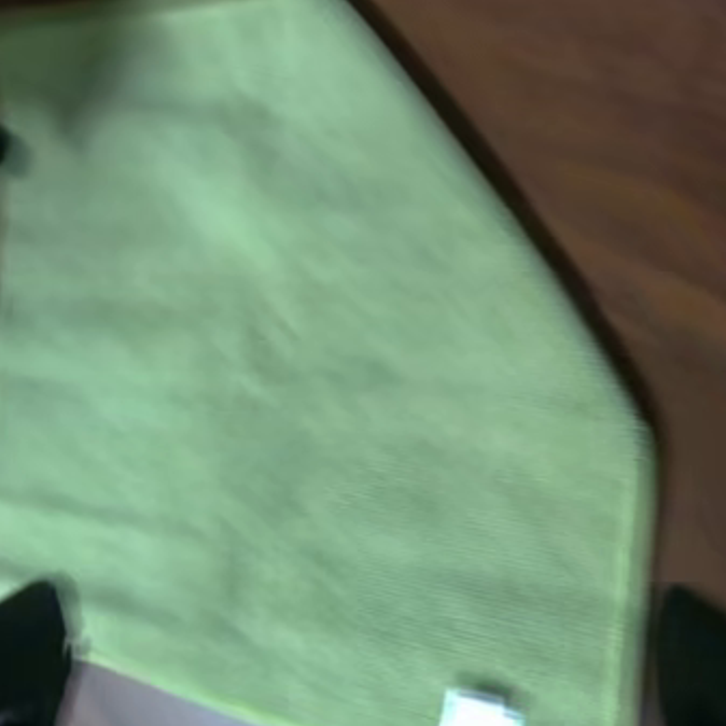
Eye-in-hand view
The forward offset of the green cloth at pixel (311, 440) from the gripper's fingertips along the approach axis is 17.3cm.
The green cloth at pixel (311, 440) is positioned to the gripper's left.
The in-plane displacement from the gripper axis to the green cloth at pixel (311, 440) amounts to 1.7cm left and 6.7cm down.
